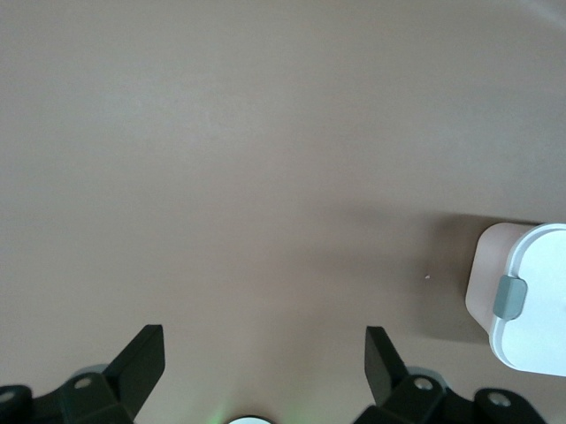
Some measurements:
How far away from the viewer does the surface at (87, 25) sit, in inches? 22.9 inches
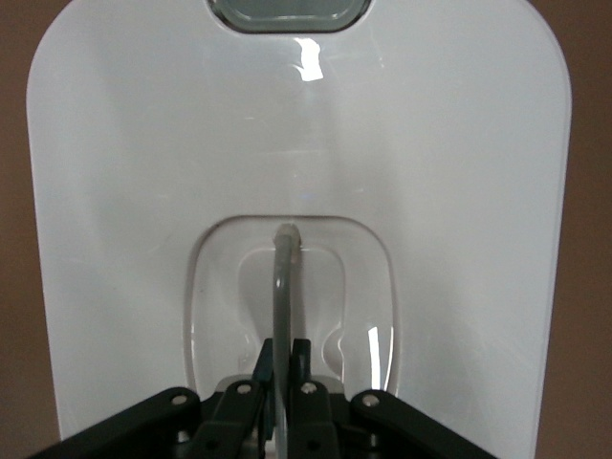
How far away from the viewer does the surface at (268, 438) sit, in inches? 5.2 inches
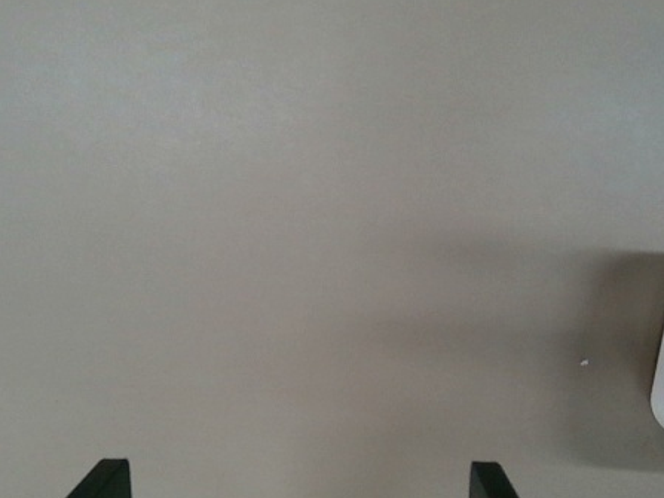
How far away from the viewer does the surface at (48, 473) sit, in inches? 26.1 inches
